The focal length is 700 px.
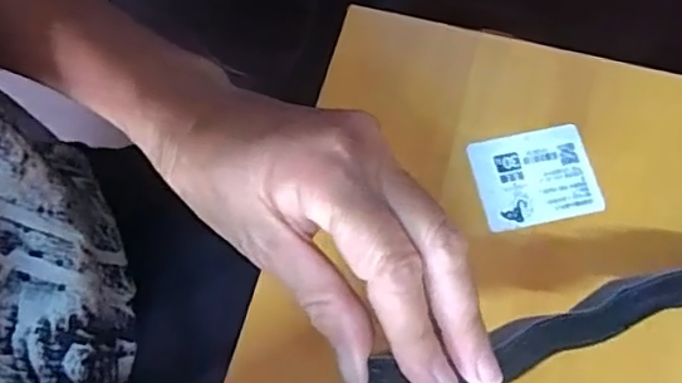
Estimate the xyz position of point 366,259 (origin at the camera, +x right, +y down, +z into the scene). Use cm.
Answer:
(0.8, 2.0, 21.2)

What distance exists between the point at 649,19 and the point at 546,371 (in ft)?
0.911

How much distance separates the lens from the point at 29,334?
300 mm

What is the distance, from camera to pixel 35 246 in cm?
29.9

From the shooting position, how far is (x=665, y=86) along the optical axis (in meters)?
0.373

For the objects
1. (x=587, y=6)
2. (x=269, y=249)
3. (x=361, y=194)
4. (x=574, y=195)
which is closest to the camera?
(x=361, y=194)

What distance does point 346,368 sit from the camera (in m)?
0.232

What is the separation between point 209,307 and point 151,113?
0.745ft

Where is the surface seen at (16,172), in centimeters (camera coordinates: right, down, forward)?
(-13.0, -0.8, 28.5)

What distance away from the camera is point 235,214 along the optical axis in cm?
23.9

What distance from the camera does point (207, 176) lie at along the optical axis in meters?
0.240

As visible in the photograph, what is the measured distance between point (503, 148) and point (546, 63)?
0.058 metres

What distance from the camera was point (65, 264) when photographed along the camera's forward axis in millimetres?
312

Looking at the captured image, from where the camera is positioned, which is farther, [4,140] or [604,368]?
[604,368]

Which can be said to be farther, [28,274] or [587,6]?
[587,6]

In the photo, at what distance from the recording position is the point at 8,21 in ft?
0.982

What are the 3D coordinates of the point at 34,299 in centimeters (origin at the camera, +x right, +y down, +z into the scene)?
(-13.0, 4.6, 30.1)

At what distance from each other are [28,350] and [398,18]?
252 mm

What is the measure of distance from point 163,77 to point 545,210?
19.7 centimetres

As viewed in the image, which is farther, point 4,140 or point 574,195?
point 574,195

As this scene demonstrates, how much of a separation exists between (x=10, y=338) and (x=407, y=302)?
17.9 centimetres

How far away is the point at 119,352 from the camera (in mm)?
355

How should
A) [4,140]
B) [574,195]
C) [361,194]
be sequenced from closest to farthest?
[361,194] → [4,140] → [574,195]
